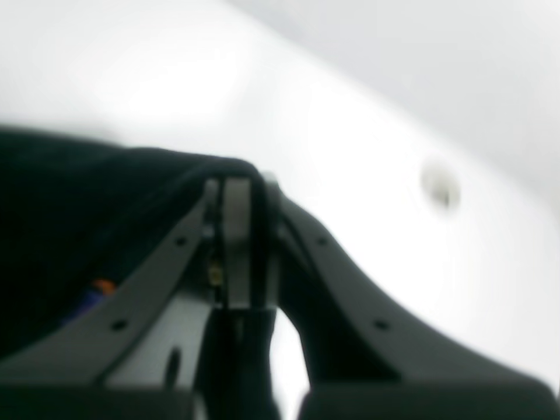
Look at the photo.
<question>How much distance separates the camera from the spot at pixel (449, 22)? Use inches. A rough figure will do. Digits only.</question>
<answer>15</answer>
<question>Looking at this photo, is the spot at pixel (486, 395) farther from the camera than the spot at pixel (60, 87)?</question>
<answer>No</answer>
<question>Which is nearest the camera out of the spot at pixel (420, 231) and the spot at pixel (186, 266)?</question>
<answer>spot at pixel (186, 266)</answer>
